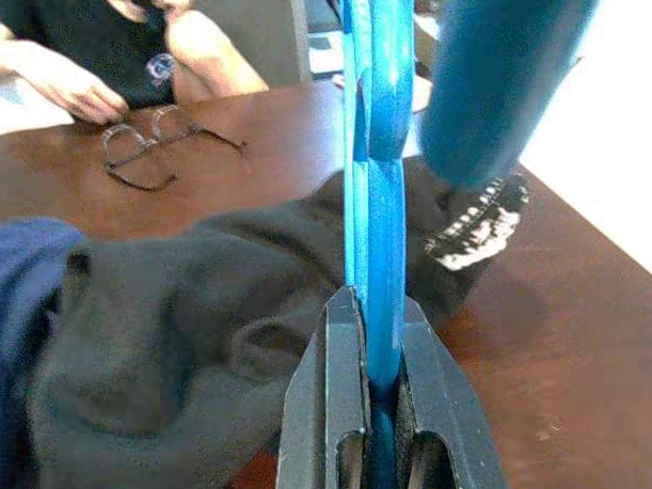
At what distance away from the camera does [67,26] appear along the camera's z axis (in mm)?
858

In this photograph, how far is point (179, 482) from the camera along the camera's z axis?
0.170 metres

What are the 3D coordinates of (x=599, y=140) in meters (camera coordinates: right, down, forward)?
(0.341, -0.130, 0.532)

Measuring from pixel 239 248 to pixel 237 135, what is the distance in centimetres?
33.2

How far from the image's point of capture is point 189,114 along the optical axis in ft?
2.058

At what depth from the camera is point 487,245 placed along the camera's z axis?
0.244 m

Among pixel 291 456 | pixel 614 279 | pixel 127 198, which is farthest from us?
pixel 127 198

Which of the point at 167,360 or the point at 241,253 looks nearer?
the point at 167,360

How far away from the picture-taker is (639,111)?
19.27 inches

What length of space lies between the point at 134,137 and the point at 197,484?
1.686ft

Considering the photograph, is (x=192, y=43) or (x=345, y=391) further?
(x=192, y=43)

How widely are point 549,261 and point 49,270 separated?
1.122 ft

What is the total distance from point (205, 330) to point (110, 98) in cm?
52.0

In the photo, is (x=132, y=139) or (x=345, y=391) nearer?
(x=345, y=391)

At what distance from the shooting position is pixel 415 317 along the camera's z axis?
8.8 cm

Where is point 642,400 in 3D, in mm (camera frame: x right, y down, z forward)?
(172, 85, 234)

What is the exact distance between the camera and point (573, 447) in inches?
8.54

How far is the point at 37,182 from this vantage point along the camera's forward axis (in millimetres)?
495

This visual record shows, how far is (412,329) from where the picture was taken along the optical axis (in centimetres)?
8.4

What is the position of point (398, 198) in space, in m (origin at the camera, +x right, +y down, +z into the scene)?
(0.011, -0.007, 0.067)

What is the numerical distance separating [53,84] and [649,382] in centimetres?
71.8

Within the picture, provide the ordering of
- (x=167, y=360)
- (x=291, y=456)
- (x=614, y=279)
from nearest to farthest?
(x=291, y=456) → (x=167, y=360) → (x=614, y=279)

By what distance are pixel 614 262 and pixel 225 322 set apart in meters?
0.285
